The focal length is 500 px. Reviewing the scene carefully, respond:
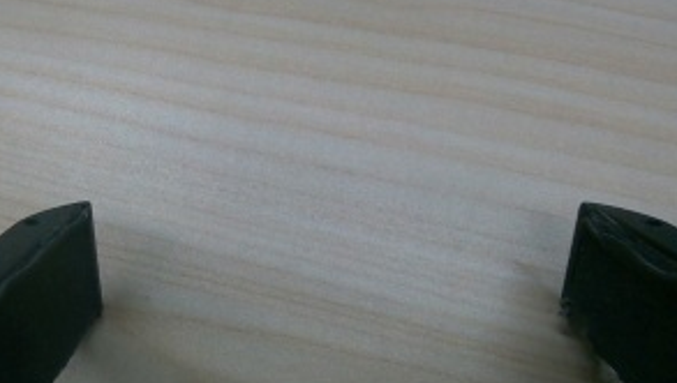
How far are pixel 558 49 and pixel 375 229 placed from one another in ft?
0.235

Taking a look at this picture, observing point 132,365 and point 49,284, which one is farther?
point 132,365

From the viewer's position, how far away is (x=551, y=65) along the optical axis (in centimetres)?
13.3

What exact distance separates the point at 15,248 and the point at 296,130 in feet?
0.225

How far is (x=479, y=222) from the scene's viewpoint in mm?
112

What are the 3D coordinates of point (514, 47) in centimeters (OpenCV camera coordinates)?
(4.5, -3.8, 13.5)

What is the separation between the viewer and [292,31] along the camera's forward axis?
0.132 meters

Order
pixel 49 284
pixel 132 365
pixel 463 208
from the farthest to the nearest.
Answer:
pixel 463 208, pixel 132 365, pixel 49 284

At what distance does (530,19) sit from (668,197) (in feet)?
0.185

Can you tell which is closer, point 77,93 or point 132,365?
point 132,365

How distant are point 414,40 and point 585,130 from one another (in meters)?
0.047

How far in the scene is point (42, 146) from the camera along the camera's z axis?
0.111 m

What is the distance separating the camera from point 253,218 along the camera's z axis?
0.107m

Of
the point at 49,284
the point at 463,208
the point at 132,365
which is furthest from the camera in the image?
the point at 463,208

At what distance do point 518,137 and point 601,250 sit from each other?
48mm

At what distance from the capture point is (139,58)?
12.4 centimetres

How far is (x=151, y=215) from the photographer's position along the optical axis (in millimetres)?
106

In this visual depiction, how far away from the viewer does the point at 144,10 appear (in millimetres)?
132

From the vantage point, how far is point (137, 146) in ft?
0.370

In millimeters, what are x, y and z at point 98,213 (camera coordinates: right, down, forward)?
(-52, 5, 104)

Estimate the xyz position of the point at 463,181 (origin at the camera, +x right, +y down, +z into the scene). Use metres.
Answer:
(0.027, -0.002, 0.116)

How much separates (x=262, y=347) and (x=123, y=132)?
6.0cm

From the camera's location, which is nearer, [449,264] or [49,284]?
[49,284]
